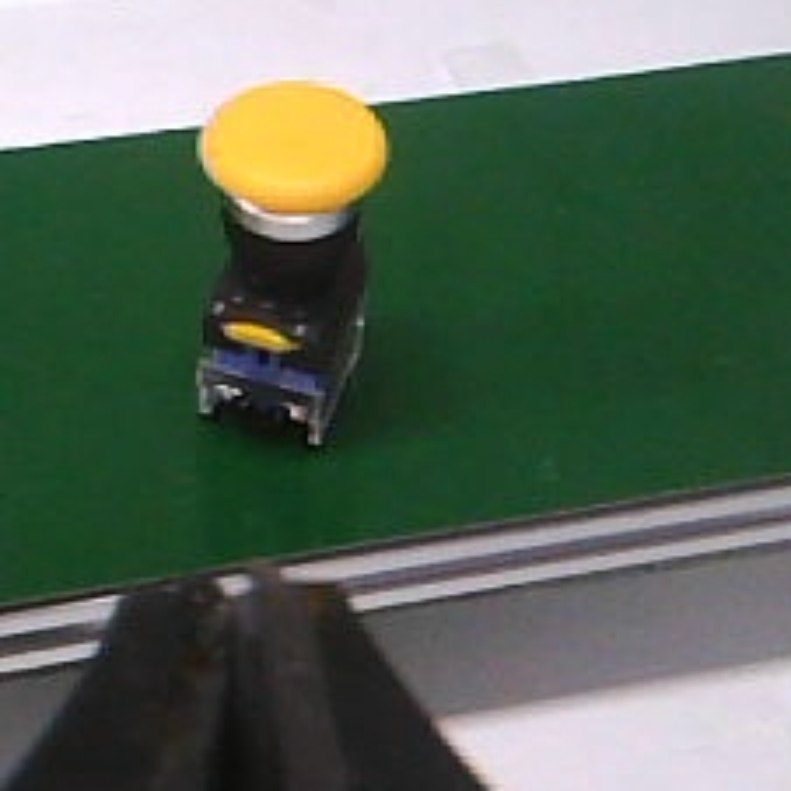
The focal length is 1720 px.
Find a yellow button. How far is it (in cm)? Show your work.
Pixel: (299, 145)
Endpoints: (201, 147), (386, 147)
Span in the image = 386 - 201 = 185 px
True span ~ 3.7 cm
Depth = focal length * true span / span in the image = 1720 * 3.7 / 185 = 34.4 cm
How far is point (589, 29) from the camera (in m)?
0.634
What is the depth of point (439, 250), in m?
0.437
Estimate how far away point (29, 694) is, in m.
0.421
